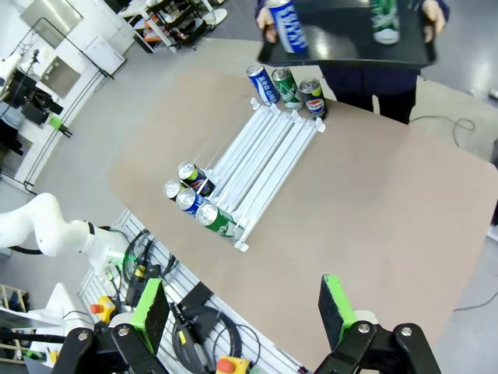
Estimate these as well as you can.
| the green can at (x=210, y=216) measured width | 5 cm. |
| the green can at (x=210, y=216) z-depth | 57 cm. |
